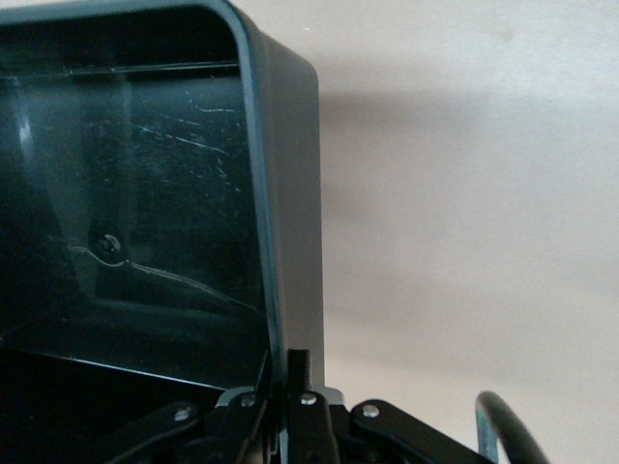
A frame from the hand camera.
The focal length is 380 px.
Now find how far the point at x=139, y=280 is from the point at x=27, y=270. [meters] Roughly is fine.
About 0.08 m apart.
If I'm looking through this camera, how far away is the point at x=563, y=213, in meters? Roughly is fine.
Looks like 0.30 m.
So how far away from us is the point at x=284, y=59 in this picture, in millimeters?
Somewhere near 121 mm.
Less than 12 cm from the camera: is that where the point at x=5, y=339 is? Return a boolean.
false
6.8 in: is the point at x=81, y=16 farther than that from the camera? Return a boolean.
false
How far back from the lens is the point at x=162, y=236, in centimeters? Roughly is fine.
Around 23 cm.
